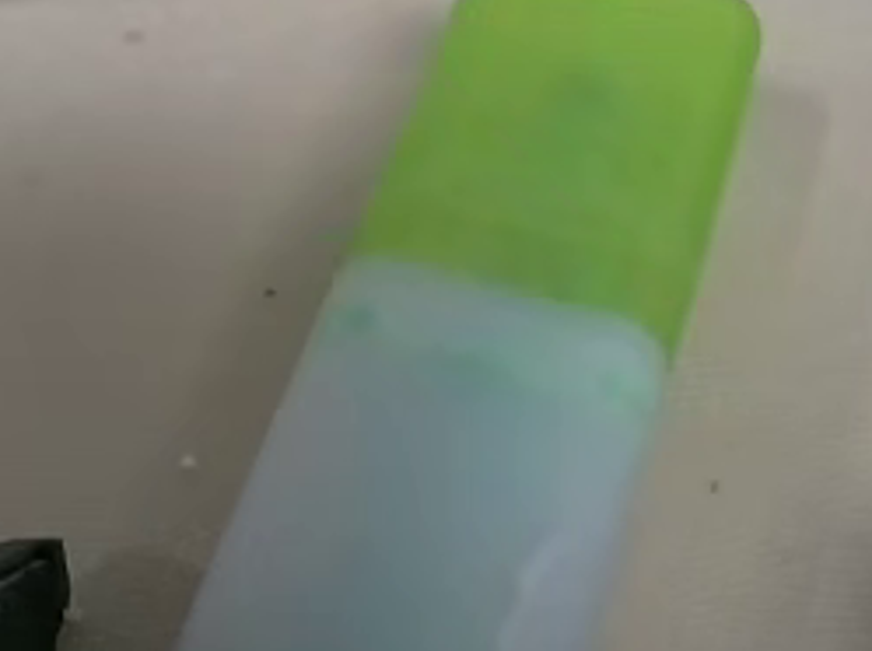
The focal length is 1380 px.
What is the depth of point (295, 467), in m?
0.094
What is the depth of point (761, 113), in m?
0.123
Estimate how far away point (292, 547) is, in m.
0.091
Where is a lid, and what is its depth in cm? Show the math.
Location: (565, 152)
Edges: (427, 83), (723, 179)
Apparent size = √((723 − 427)² + (179 − 83)²) = 311 px
True size ≈ 2.4 cm
Depth = focal length × true size ÷ apparent size = 1380 × 2.4 ÷ 311 = 10.6 cm
